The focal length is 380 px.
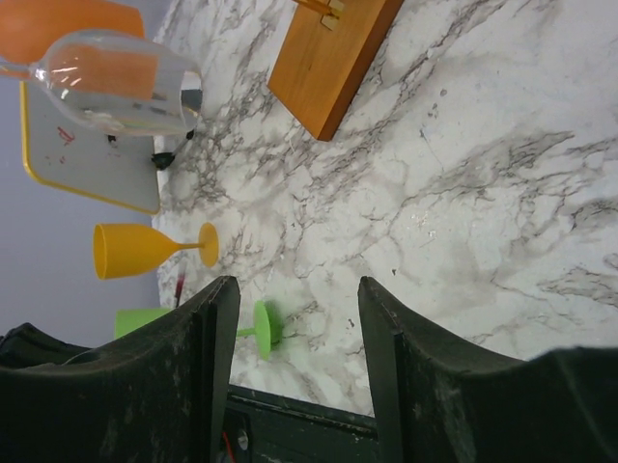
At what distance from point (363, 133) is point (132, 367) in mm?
335

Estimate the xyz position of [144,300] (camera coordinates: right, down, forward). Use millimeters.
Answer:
(-379, 150, 853)

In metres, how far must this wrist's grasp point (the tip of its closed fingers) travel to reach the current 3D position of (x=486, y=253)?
0.187

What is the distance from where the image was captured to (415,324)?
3.58 inches

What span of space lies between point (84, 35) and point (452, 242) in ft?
0.959

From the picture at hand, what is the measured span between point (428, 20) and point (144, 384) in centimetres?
33.8

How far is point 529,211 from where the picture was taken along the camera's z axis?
25.5 centimetres

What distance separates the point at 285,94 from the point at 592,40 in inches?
11.17

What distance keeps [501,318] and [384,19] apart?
0.869ft

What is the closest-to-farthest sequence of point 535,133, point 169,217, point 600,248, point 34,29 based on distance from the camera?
point 600,248, point 535,133, point 34,29, point 169,217

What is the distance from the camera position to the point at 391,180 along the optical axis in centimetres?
34.2

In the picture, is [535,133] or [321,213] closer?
[535,133]

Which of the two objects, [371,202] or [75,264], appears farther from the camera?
[75,264]

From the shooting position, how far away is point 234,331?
5.34 inches

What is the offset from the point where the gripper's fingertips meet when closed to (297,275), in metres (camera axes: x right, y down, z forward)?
(-0.011, 0.030, 0.303)

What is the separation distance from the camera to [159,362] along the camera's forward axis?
72mm

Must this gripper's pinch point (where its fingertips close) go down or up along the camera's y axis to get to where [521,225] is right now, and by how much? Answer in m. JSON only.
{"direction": "up", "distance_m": 0.026}

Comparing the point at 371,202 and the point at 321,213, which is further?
the point at 321,213

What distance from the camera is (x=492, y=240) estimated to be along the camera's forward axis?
27.4 cm

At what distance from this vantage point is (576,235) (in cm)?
23.4

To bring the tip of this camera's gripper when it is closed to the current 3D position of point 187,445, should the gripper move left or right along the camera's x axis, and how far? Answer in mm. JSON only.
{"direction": "left", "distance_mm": 23}

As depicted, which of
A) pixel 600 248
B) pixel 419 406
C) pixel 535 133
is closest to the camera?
pixel 419 406

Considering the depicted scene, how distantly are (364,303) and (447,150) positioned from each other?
21.4cm

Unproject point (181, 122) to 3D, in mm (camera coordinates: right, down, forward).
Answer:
(-97, -84, 280)

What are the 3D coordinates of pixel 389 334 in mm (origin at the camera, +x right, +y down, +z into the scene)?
(18, 23, 85)

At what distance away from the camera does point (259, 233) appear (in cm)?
51.3

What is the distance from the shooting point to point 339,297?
15.72 inches
